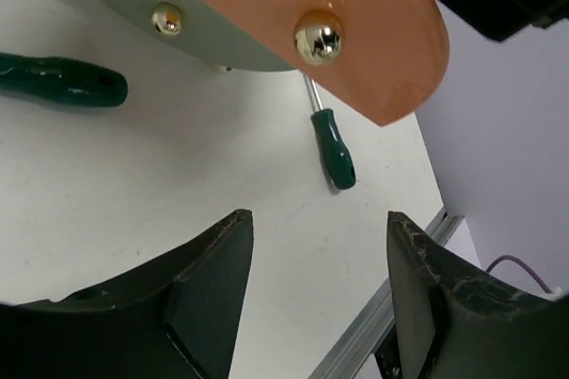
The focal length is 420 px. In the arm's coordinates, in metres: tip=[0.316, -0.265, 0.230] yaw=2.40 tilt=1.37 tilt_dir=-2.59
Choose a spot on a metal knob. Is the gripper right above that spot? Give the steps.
Metal knob: at (167, 17)
Spot straight below the gripper: (67, 265)
Error right in the image ≈ 0.002 m
Error up in the image ≈ 0.162 m
Image right, in the arm's axes = (cos(yaw), sin(yaw)) = (cos(2.40), sin(2.40)) = (-0.737, 0.675)
Image up, in the arm's axes = (-sin(yaw), cos(yaw)) = (-0.675, -0.737)
Move = error right × image right + error up × image up = 0.002 × (-0.737, 0.675) + 0.162 × (-0.675, -0.737) = (-0.111, -0.118) m
New position = tip + move = (0.316, -0.265) + (-0.111, -0.118) = (0.205, -0.383) m
Length of the move = √((-0.111)² + (-0.118)²) = 0.162 m
Lined up (within 0.02 m)? 0.162 ≥ 0.02, so no
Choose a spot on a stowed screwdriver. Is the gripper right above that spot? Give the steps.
Stowed screwdriver: at (335, 154)
Spot straight below the gripper: (67, 265)
Error right in the image ≈ 0.251 m
Error up in the image ≈ 0.153 m
Image right, in the arm's axes = (cos(yaw), sin(yaw)) = (cos(2.40), sin(2.40)) = (-0.737, 0.675)
Image up, in the arm's axes = (-sin(yaw), cos(yaw)) = (-0.675, -0.737)
Move = error right × image right + error up × image up = 0.251 × (-0.737, 0.675) + 0.153 × (-0.675, -0.737) = (-0.288, 0.057) m
New position = tip + move = (0.316, -0.265) + (-0.288, 0.057) = (0.028, -0.208) m
Length of the move = √((-0.288)² + 0.057²) = 0.294 m
Lined up (within 0.02 m)? 0.294 ≥ 0.02, so no
